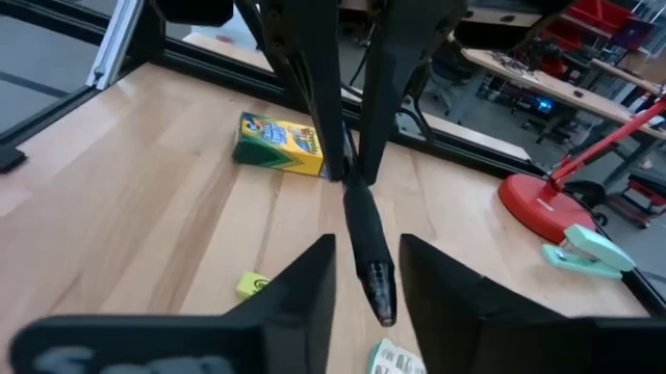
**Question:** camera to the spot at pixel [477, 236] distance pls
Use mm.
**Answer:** approx. 429 millimetres

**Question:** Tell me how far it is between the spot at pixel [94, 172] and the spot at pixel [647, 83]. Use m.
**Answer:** approx. 3.83 metres

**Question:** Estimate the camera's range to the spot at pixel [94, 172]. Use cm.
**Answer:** approx. 30 centimetres

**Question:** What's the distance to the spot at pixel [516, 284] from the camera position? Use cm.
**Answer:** approx. 38 centimetres

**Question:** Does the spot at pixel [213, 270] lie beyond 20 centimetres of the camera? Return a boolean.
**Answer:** true

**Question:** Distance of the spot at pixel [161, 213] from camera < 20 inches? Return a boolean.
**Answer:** true

